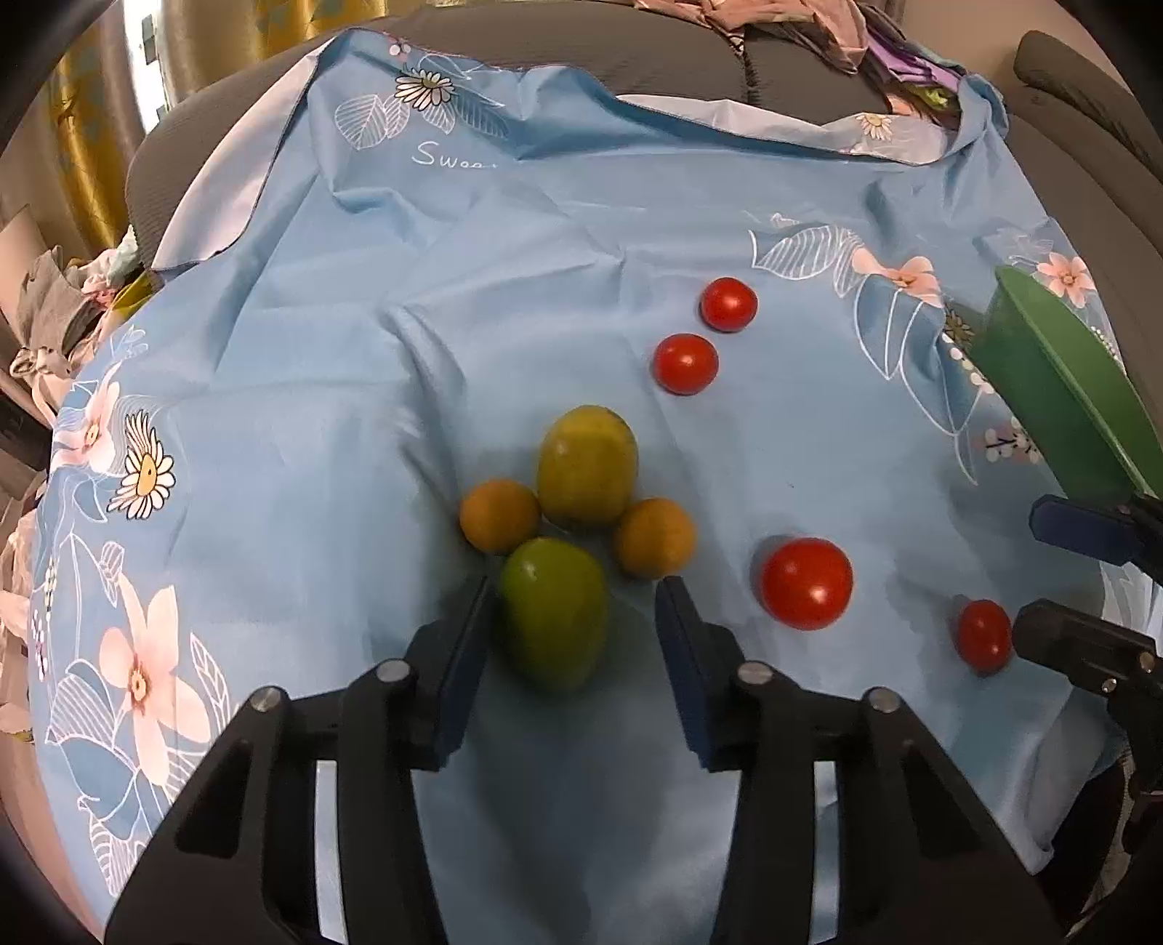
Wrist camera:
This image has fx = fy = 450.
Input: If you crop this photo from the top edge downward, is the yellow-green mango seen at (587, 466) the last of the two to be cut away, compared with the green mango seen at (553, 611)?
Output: no
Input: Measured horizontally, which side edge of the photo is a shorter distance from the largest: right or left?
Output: right
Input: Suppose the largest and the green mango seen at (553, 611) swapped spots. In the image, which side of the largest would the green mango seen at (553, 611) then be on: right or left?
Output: right
